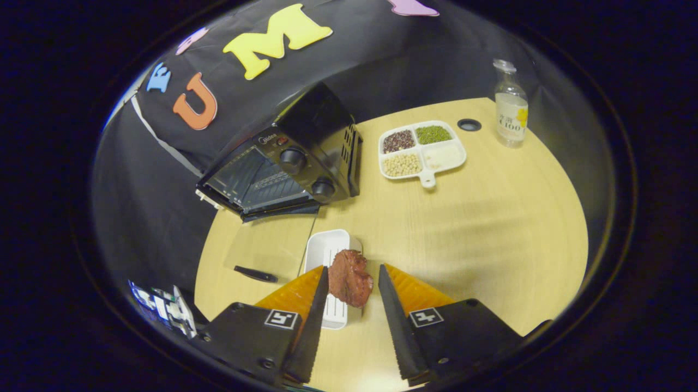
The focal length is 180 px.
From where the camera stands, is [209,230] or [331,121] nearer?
[331,121]

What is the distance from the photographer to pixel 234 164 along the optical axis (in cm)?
40.0

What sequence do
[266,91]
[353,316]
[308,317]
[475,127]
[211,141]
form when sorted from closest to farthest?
[308,317], [353,316], [475,127], [266,91], [211,141]

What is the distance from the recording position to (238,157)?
0.221 meters

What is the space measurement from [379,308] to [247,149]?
0.312 meters

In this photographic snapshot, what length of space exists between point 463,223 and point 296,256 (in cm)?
28.7

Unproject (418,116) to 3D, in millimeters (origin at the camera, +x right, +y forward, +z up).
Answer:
(168, 387, 248)

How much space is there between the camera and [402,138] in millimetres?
336

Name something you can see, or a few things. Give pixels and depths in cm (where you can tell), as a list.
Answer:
- pale wooden worktop (463, 228): 20.2 cm
- white ridged plastic tray (327, 248): 25.4 cm
- black toaster oven (284, 158): 20.7 cm
- lumpy reddish-brown slab (350, 277)

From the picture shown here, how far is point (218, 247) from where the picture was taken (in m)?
0.468

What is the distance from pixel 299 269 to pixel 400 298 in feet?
0.789

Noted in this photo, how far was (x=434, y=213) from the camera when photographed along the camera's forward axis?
236 millimetres

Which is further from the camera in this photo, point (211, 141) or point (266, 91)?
point (211, 141)

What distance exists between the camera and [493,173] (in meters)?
0.217

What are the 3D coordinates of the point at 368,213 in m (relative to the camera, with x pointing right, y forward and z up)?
(0.024, 0.287, -0.026)

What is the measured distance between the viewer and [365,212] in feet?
0.956

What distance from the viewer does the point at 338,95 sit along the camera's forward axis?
47.0 cm

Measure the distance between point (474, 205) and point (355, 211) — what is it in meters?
0.194
